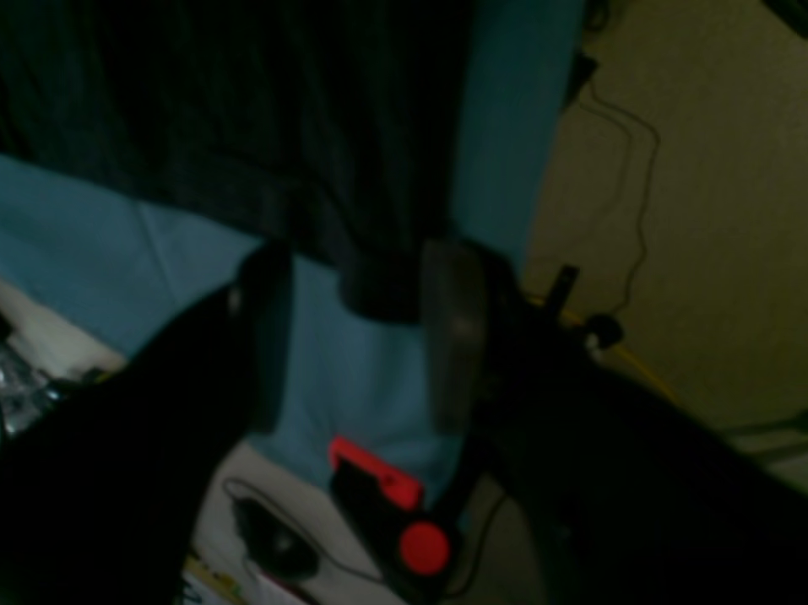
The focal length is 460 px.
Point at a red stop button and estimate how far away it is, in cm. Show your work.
Location: (425, 547)
Opposite edges: (399, 548), (450, 548)
Size in pixels = 450 − 399 = 51 px
Actual size ≈ 2.5 cm
Distance from the camera = focal length × actual size / size in pixels = 460 × 2.5 / 51 = 22.5 cm
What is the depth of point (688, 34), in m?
0.632
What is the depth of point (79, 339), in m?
0.504
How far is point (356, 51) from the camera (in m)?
0.119
